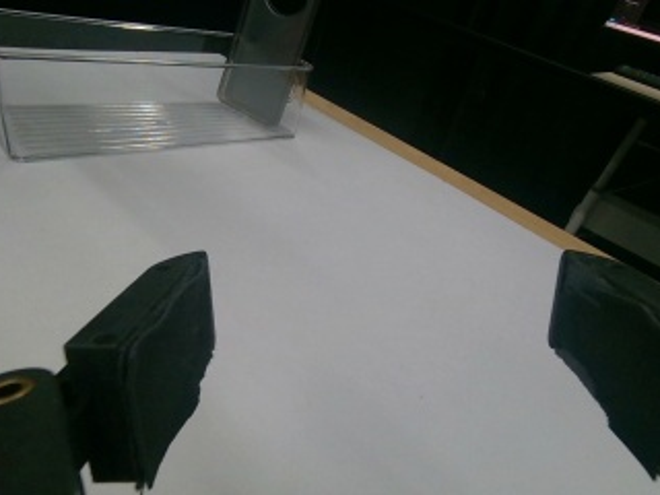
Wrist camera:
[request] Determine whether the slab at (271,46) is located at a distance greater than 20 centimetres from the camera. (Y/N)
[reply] Y.
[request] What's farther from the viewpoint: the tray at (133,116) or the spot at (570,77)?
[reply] It would be the spot at (570,77).
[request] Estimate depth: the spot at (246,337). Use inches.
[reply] 9.2 inches from the camera.
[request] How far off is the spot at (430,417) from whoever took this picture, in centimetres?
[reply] Approximately 22.0 centimetres.
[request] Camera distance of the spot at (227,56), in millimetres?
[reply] 467 millimetres or so.
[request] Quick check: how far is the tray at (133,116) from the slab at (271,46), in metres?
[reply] That's roughly 0.163 metres.
